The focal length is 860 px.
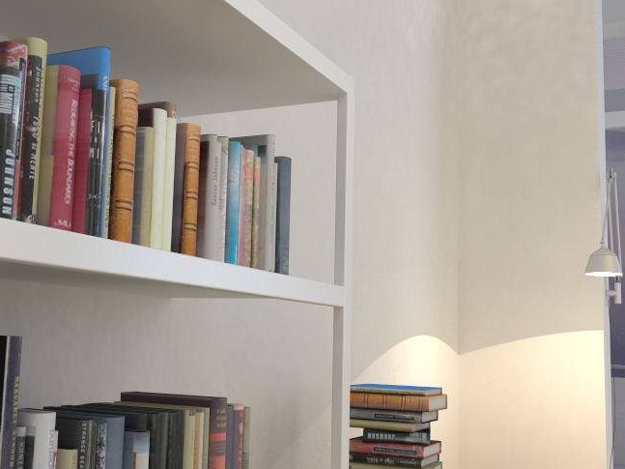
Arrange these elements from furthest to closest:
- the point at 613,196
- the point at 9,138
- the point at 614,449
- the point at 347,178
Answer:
the point at 613,196 → the point at 614,449 → the point at 347,178 → the point at 9,138

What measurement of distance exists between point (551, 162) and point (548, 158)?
0.10 feet

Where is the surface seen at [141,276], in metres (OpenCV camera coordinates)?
(-0.23, 0.06, 1.13)

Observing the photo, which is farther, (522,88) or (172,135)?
(522,88)

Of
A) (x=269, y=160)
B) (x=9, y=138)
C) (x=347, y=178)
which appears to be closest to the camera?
(x=9, y=138)

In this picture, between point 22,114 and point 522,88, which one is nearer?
point 22,114

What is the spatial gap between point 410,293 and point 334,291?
209cm

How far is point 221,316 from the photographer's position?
7.41 feet

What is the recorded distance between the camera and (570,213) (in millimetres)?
4454

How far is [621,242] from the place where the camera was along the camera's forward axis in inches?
469

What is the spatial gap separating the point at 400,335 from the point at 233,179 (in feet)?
7.52

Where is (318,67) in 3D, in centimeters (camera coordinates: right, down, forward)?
(1, -34, 173)

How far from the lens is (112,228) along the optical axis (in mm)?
1181

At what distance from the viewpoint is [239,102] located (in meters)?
1.95

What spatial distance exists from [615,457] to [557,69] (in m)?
4.38

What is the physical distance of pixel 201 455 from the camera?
1.38m

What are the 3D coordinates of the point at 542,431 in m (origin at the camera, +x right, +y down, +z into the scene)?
(1.14, 0.98, 4.37)

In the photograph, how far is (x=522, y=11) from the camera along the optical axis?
468cm

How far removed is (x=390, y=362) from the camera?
11.6ft

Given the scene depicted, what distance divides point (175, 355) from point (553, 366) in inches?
111

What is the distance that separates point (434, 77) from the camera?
432 cm

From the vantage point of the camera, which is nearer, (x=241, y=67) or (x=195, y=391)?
(x=241, y=67)

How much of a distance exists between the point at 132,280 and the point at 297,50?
538mm
